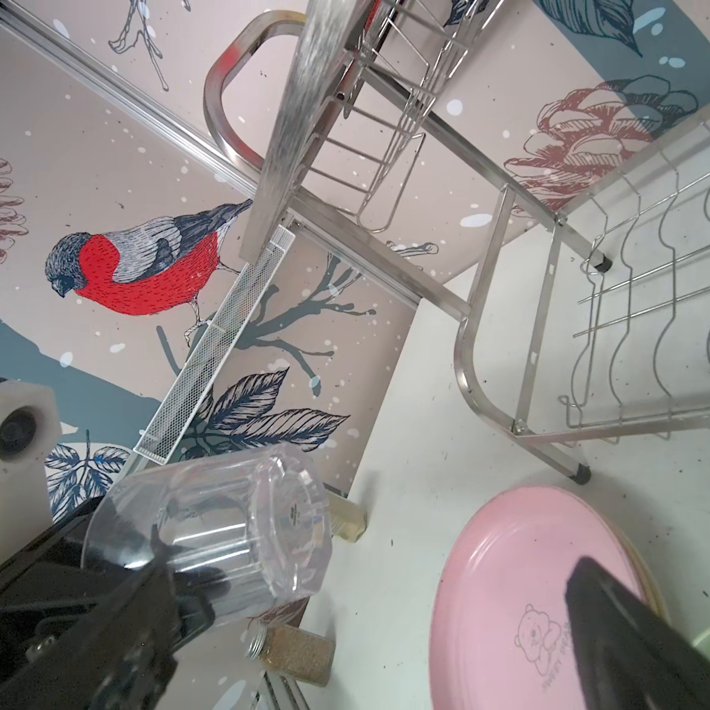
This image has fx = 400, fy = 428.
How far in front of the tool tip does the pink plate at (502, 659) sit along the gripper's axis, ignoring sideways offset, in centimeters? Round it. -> 11 centimeters
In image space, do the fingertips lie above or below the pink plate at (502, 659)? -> above
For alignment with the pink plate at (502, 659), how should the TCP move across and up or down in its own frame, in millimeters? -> 103 millimeters to the right, then 252 millimeters down
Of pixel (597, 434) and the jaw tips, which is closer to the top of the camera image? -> pixel (597, 434)
